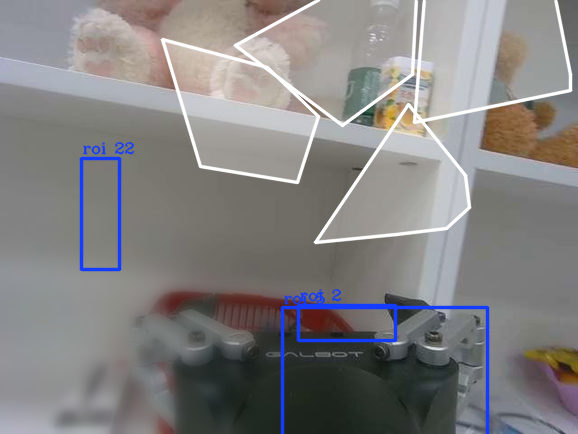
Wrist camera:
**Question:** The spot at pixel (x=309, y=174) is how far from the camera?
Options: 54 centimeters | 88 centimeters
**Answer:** 54 centimeters

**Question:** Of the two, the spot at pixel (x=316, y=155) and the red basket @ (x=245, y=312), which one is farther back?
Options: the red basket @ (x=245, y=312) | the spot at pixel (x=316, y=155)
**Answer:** the red basket @ (x=245, y=312)

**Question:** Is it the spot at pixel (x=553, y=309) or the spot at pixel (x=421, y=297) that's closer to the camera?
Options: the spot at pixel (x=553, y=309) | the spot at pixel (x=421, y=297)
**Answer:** the spot at pixel (x=421, y=297)

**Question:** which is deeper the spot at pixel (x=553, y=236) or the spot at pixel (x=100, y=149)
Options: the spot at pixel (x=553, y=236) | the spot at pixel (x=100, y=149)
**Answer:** the spot at pixel (x=553, y=236)

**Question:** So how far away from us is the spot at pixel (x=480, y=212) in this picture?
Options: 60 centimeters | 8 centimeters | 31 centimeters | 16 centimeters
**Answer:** 60 centimeters

